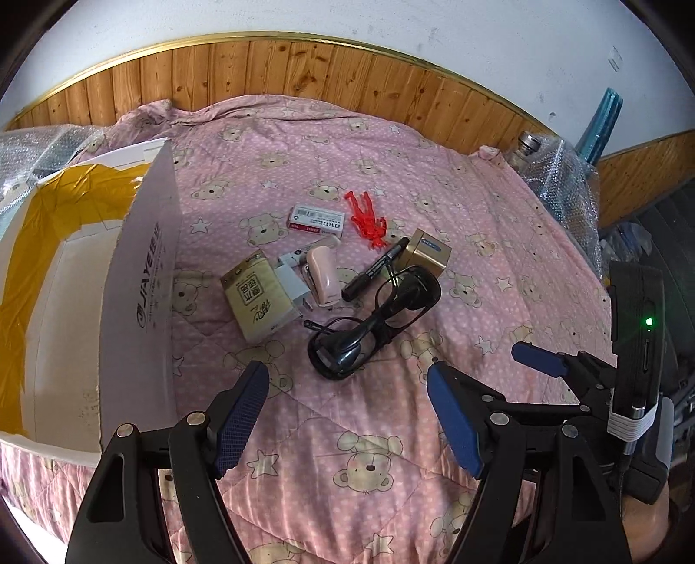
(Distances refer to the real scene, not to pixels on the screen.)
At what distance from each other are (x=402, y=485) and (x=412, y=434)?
5.0cm

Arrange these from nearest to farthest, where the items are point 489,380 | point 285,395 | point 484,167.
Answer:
1. point 285,395
2. point 489,380
3. point 484,167

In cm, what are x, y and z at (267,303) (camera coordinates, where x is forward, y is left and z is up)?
(22.4, 7.0, -0.9)

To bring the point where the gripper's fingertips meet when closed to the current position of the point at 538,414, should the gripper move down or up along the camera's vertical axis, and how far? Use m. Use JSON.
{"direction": "down", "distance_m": 0.025}

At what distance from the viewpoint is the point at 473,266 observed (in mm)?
371

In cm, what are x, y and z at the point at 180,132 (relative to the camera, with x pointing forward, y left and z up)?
(42.5, 37.0, 36.0)

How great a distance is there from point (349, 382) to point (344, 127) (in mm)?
531

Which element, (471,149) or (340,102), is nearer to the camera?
(340,102)

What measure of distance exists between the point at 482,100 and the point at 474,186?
0.949 feet

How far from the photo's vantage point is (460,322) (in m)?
0.307

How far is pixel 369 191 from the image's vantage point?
0.417 metres

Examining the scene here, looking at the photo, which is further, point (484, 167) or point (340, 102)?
point (484, 167)

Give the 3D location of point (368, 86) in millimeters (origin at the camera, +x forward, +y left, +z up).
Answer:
(488, -49, 488)

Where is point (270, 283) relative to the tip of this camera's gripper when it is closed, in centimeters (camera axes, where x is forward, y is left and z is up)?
(10.0, 6.8, 4.4)

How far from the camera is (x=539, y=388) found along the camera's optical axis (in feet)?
0.885

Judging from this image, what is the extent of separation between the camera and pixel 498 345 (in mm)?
301

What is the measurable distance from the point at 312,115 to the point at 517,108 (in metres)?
0.602

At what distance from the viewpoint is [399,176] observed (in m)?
0.471

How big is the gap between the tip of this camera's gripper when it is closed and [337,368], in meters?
0.104

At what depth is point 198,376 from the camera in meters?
0.205

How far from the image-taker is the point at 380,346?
0.259m

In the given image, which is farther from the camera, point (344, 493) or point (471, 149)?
point (471, 149)

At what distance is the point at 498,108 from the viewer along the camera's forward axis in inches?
20.97

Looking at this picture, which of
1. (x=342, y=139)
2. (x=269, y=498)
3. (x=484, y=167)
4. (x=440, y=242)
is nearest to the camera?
(x=269, y=498)

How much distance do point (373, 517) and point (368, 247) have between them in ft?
0.999

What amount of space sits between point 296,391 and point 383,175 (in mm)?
404

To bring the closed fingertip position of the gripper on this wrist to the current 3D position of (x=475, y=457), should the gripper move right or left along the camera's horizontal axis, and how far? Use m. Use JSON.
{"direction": "right", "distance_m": 0.037}
